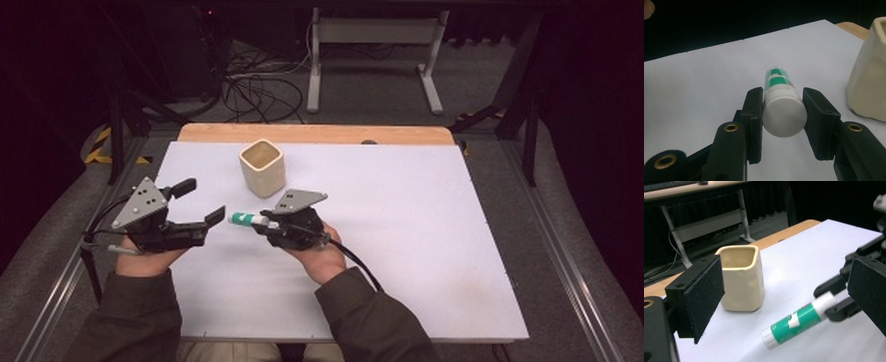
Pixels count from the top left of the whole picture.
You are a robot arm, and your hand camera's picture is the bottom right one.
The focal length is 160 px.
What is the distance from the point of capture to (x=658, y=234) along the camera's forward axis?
152.9cm

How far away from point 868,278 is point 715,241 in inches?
88.12

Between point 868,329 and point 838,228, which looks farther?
point 838,228

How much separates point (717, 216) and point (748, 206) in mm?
769

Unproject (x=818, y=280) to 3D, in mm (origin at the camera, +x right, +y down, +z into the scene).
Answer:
(128, 21, 381)

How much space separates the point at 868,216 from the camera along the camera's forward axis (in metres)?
1.18

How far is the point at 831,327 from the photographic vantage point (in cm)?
27.7

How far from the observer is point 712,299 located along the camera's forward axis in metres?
0.09

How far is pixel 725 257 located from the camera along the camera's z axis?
329 mm

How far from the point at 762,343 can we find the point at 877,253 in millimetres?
214

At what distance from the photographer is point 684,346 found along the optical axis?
28.4cm

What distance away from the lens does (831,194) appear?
1.38 metres

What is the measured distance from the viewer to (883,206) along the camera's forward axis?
14.4cm

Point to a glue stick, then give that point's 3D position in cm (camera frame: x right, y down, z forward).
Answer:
(801, 319), at (4.1, 5.3, 18.0)

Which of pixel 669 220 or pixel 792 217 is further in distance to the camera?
pixel 792 217

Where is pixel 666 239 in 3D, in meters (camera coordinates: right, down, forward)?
(-0.961, -0.314, 1.644)

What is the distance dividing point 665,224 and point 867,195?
5.828 ft
